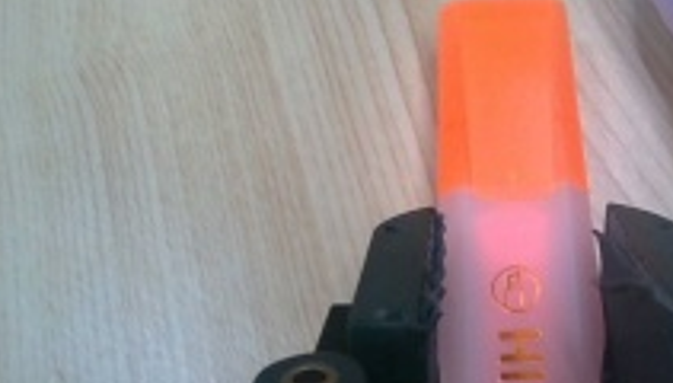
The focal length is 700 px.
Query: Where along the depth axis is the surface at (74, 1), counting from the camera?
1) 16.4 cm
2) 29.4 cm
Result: 1)
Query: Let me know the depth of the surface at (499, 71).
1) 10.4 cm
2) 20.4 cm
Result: 1)
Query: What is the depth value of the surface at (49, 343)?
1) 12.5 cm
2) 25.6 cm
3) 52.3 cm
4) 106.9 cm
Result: 1)
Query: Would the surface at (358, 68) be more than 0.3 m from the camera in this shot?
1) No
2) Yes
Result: 1)
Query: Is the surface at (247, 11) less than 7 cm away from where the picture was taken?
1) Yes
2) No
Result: 2)
